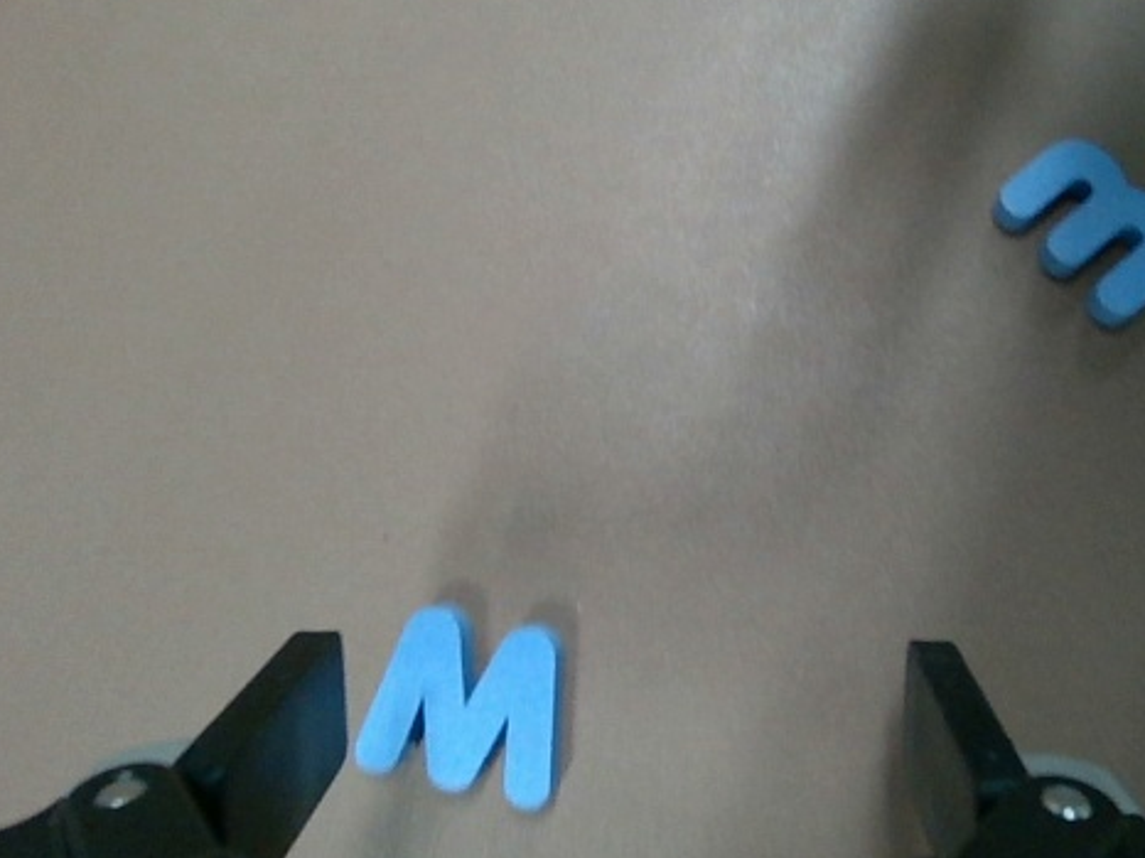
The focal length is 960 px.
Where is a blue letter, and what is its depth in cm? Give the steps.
Position in the image: (423, 699)
Endpoints: (384, 681), (556, 724)
Size in pixels = √((556 - 384)² + (724 - 681)²) = 177 px
Physical size ≈ 3.4 cm
Distance from the camera = focal length × physical size / size in pixels = 960 × 3.4 / 177 = 18.4 cm
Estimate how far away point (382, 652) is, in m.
0.191
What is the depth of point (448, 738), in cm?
17.8
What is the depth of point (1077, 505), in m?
0.186
